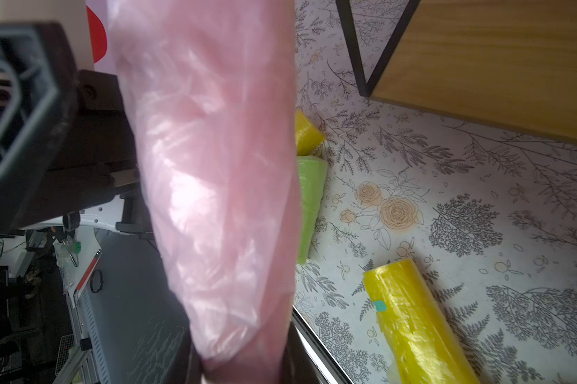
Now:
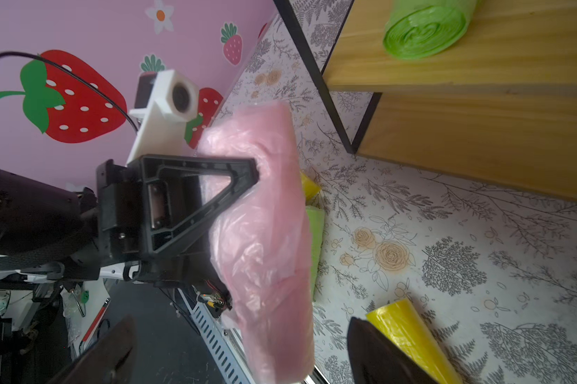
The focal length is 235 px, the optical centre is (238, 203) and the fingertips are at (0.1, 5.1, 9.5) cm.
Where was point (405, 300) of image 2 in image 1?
[407, 259]
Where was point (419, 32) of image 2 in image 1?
out of view
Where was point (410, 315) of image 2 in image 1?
[412, 275]
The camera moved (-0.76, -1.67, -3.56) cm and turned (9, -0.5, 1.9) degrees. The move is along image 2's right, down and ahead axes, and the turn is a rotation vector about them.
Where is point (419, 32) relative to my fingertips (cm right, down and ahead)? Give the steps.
In image 1: out of view, so can't triangulate
Depth by eye: about 18.0 cm
Right of the camera: about 13.9 cm
Down from the camera: about -12.3 cm
Offset = (right, down, depth) - fingertips = (13.9, -12.3, 18.0) - (0.1, 5.1, 9.5) = (13.8, -17.4, 8.5) cm
Would closing now pinch that exact spot? no
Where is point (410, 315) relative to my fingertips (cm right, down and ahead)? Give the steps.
In image 1: (412, 275)
Lens distortion: small
With the camera's turn undone = (412, 275) rotated by (-9, 0.5, -1.9) degrees = (429, 312)
Disparity in x = 429 - 410 = 19 px
Pixels from centre = 429 - 238 = 191 px
Depth = (focal length * move right - pixels from centre * move ahead) / disparity = (235 * (-0.76) - 191 * (-3.56)) / 19 = (-178.6 - (-679.96)) / 19 = 501.36 / 19 = 26.4 cm
Right of the camera: about 19.3 cm
Down from the camera: about 11.7 cm
Offset = (right, down, depth) - fingertips = (19.3, 11.7, 26.4) - (0.1, 5.1, 9.5) = (19.2, 6.6, 16.9) cm
Would closing now pinch that exact spot? no
